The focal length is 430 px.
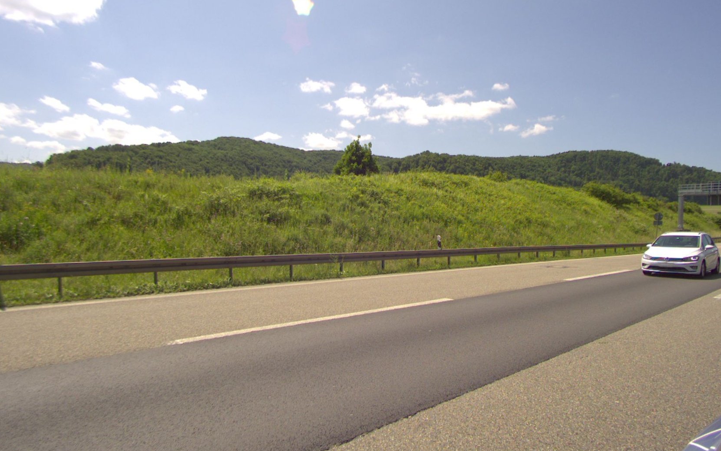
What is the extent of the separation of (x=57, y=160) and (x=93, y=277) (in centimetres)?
748

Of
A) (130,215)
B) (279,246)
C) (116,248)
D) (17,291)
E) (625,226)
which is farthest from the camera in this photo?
(625,226)

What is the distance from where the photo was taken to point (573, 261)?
70.9 feet

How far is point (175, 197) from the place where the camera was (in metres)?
16.7

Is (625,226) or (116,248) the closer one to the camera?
(116,248)

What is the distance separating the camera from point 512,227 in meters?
29.0

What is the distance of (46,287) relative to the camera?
31.1ft

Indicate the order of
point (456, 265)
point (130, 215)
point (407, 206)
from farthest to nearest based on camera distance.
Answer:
point (407, 206)
point (456, 265)
point (130, 215)

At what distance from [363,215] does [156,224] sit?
9381mm

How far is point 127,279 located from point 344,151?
3358cm

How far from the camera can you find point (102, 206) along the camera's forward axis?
46.9 ft

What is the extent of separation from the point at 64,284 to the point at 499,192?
32.9 m

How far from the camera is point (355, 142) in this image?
4297cm

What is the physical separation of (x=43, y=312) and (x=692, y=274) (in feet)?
61.0

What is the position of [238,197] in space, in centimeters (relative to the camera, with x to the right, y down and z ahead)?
(-526, -117, 1858)

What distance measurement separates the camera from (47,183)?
14.5m

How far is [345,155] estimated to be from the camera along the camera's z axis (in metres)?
43.1

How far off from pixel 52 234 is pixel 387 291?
32.6ft

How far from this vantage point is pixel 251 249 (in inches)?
604

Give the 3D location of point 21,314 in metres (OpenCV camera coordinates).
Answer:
(-5.97, 1.51, 7.54)

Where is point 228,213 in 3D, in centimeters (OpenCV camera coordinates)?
(-524, -46, 1716)

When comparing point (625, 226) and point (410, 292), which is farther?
point (625, 226)

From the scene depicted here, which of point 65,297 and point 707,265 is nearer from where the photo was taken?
point 65,297
